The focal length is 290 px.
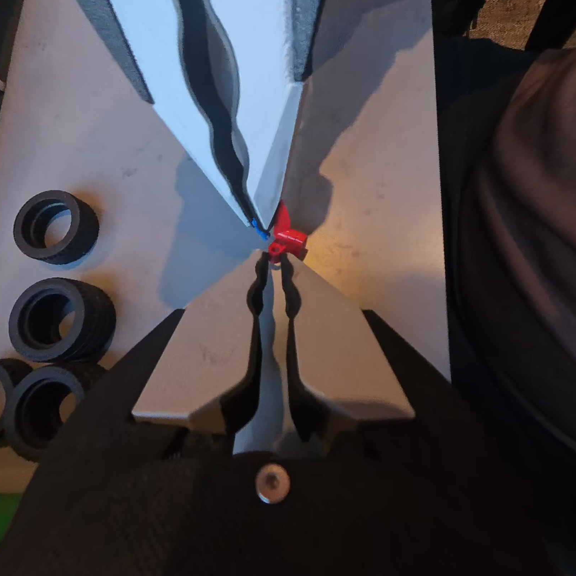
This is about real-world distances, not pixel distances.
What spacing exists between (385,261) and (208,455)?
128 mm

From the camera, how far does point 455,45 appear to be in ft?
0.911

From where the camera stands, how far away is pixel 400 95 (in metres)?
0.172

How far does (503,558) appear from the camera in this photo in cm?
4.4

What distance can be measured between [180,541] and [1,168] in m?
0.255

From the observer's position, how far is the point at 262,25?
83 millimetres

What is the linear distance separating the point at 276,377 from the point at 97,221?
0.468ft

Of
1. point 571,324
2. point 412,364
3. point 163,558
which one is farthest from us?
point 571,324

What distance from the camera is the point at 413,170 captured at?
0.163 meters

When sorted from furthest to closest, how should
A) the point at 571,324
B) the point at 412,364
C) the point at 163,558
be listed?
the point at 571,324
the point at 412,364
the point at 163,558

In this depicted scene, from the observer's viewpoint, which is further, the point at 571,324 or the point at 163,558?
the point at 571,324

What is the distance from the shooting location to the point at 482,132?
10.13 inches

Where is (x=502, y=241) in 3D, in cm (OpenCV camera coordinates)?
(14.5, -3.2, 20.1)

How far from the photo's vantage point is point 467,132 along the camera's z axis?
258 millimetres

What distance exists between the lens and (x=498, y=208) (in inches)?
8.08

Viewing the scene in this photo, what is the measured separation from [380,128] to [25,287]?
232 millimetres

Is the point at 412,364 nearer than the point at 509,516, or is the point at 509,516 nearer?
the point at 509,516

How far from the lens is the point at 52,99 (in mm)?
191

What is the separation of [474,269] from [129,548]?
0.258m

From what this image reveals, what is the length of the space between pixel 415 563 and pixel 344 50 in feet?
0.771

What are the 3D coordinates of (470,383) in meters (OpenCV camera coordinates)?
(0.145, 0.076, 0.239)

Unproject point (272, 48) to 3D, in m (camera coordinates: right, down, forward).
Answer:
(-0.005, -0.073, 0.086)
